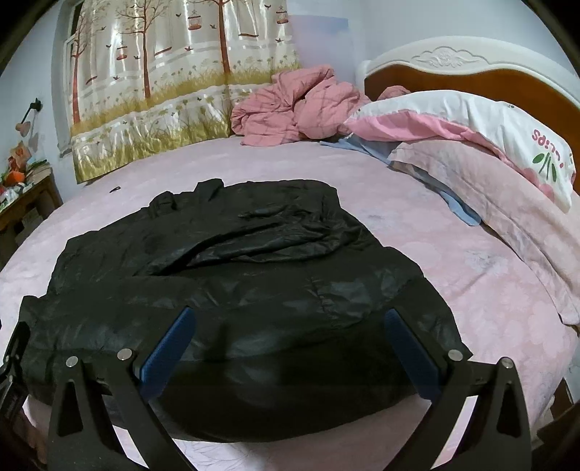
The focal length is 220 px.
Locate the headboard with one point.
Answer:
[471, 76]

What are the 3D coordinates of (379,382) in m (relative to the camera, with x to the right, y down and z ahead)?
(0.058, 0.089, 0.112)

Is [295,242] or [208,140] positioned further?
[208,140]

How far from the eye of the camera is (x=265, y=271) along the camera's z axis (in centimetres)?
19.2

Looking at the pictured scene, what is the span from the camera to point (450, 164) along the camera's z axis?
326 mm

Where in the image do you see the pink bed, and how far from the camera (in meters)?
(471, 261), 0.217 meters

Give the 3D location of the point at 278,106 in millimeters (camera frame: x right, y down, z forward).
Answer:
(-47, -636, 909)

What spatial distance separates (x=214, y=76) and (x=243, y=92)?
0.204m

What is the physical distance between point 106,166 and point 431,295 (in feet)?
5.288

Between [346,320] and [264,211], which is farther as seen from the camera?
[264,211]

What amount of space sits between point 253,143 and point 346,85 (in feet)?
1.578

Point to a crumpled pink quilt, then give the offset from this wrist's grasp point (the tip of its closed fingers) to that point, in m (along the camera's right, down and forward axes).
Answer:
[297,105], offset (0.037, -0.632, 0.716)

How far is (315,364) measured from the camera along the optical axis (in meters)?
0.123

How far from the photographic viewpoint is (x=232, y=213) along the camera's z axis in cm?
32.0

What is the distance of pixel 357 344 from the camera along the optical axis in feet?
0.418

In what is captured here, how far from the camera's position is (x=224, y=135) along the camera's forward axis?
3.760 ft

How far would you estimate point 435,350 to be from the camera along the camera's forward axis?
6.6 cm

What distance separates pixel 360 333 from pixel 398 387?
1.93 inches

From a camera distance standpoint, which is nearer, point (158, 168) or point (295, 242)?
point (295, 242)

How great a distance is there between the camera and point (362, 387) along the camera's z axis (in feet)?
0.367
